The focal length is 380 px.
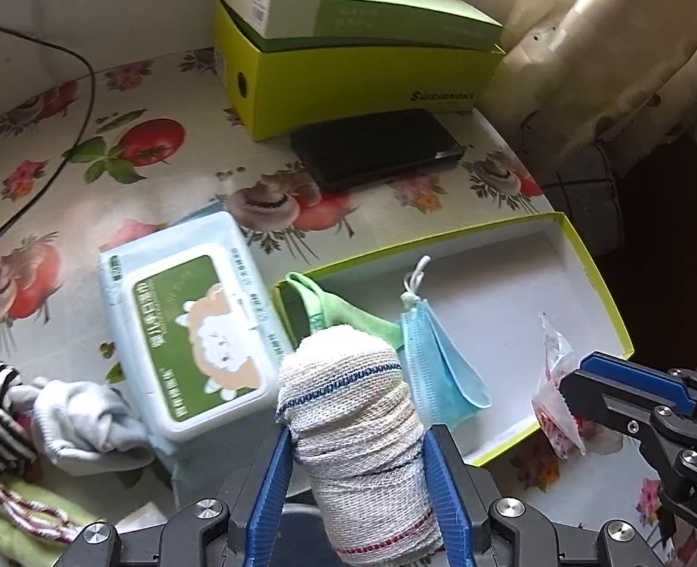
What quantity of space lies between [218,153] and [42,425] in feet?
0.85

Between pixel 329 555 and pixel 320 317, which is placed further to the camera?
pixel 320 317

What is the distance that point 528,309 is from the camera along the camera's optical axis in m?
0.31

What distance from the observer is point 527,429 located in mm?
232

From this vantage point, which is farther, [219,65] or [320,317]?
[219,65]

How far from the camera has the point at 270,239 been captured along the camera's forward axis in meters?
0.29

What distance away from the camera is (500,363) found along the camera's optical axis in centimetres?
27.7

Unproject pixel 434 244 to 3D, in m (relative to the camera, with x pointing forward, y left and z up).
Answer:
(0.285, -0.065, 0.031)

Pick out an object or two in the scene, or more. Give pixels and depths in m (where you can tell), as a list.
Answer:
- flat black case (376, 147): 0.347 m
- flatter green carton (357, 0)
- rolled white woven cloth (357, 437): 0.104 m
- grey sock (89, 425): 0.162 m
- lime-green box (357, 75): 0.313 m

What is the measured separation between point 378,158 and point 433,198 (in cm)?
6.2

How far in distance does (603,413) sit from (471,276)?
0.20 meters

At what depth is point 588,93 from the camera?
0.39 metres

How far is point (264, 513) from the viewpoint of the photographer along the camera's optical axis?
76 millimetres

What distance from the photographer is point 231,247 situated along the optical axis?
21.1 centimetres

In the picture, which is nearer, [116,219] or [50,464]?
[50,464]

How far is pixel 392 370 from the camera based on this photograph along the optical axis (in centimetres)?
11.7

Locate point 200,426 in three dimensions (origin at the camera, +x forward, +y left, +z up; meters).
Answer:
(0.160, 0.070, -0.065)

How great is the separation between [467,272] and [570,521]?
0.23 metres
